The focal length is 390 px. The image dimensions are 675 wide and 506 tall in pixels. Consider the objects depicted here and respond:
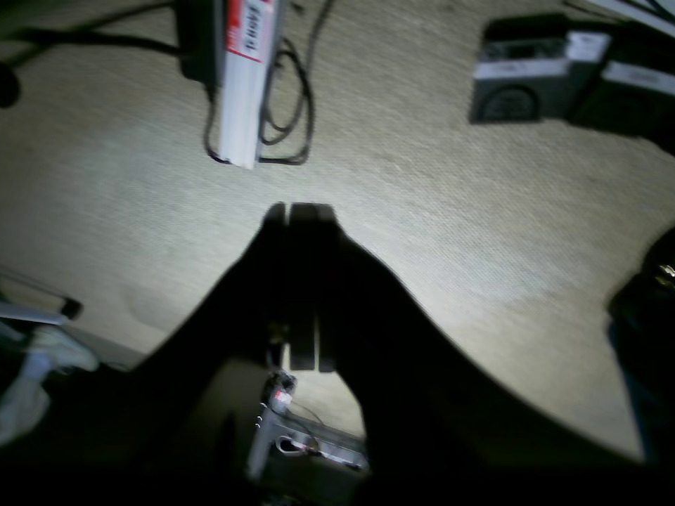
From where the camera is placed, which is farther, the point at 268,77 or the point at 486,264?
the point at 486,264

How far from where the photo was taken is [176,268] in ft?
3.33

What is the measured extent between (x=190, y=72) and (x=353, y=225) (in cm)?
39.3

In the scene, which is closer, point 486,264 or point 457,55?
point 457,55

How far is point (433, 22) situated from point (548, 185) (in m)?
0.31

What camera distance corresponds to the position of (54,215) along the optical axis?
965mm

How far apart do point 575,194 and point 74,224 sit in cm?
112.7

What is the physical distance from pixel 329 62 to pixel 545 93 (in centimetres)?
28.7

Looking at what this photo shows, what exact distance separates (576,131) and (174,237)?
0.83 meters

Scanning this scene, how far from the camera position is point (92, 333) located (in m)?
1.46

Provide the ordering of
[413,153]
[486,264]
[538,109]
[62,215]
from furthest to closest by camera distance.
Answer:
[62,215] → [486,264] → [413,153] → [538,109]

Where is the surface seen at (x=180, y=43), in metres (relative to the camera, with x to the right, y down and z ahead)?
(-0.222, -0.296, 0.527)

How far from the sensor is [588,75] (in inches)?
18.58

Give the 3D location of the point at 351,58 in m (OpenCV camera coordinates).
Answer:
(0.018, -0.274, 0.546)

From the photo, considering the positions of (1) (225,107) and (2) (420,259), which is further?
(2) (420,259)

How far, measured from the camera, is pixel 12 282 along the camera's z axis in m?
1.29

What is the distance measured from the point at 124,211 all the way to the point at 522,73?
0.85 m

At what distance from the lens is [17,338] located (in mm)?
1498

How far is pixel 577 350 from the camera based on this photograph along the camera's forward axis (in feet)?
2.99

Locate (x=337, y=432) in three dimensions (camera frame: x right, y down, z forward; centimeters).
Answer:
(-0.6, 75.9, 162.9)

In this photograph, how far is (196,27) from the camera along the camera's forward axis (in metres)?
0.50

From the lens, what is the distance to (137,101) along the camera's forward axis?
0.67 metres

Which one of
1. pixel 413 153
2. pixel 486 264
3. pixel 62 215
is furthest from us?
pixel 62 215
